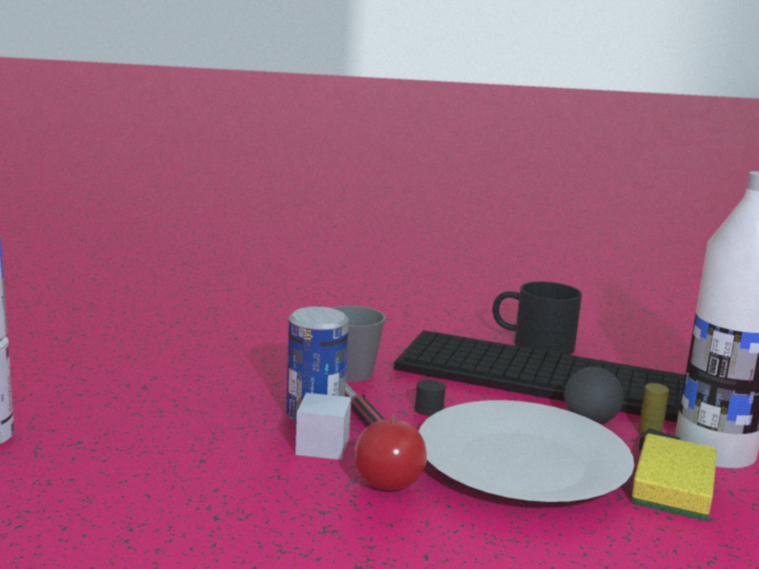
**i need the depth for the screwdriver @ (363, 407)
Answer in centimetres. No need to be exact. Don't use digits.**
One hundred five centimetres

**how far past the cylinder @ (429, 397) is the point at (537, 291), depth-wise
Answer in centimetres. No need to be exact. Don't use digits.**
Twenty-seven centimetres

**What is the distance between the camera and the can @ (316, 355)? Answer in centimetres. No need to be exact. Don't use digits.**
One hundred centimetres

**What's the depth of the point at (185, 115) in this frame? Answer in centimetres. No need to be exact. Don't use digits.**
Three hundred thirty-nine centimetres

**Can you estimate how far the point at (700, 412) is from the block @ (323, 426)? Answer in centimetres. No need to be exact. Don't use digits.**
Forty centimetres

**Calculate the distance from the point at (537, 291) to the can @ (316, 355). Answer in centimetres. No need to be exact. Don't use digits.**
Forty-five centimetres

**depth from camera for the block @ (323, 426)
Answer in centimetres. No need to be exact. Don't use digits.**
Ninety-five centimetres

